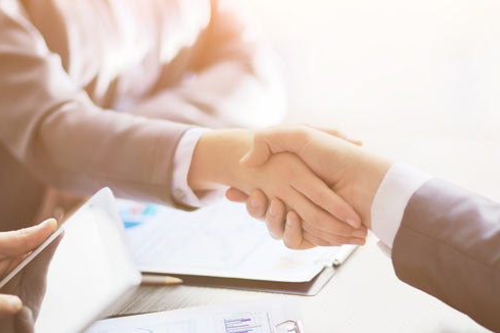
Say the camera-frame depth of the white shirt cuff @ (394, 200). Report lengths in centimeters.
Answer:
The camera is separated from the white shirt cuff @ (394, 200) by 99.7 cm.
